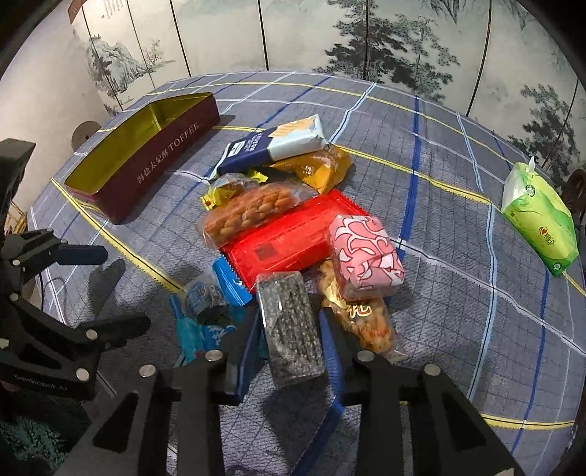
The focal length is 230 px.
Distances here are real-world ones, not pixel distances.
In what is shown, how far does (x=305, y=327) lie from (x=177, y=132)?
10.91 inches

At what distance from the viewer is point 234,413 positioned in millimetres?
114

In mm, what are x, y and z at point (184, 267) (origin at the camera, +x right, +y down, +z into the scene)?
(-85, 11, 170)

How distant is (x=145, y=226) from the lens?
19.7 centimetres

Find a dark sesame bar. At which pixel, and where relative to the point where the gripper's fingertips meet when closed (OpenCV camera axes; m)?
(289, 330), offset (-0.001, 0.001, -0.024)

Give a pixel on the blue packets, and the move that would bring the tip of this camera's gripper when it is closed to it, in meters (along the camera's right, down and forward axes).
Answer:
(205, 297), offset (-0.053, -0.009, 0.003)

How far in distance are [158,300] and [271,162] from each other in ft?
0.503

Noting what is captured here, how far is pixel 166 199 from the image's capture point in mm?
214

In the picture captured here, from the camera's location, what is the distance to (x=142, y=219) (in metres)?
0.203

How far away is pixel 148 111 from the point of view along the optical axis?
0.310m

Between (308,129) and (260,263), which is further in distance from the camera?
(308,129)

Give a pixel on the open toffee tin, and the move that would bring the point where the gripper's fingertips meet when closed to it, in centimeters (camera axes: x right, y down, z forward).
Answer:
(147,161), offset (-16.8, -14.5, 8.2)

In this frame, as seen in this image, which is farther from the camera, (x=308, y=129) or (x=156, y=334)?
(x=308, y=129)

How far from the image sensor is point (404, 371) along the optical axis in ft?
0.221

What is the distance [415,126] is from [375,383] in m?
0.367

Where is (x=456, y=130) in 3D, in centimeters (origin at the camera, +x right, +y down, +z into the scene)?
(30.8, -22.7, 28.1)

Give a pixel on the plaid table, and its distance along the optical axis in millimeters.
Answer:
(458, 256), 157 millimeters

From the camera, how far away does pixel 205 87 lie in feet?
1.443

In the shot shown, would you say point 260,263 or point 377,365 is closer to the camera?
point 377,365

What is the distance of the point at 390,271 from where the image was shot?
4.40 inches

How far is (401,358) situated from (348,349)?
0.231ft
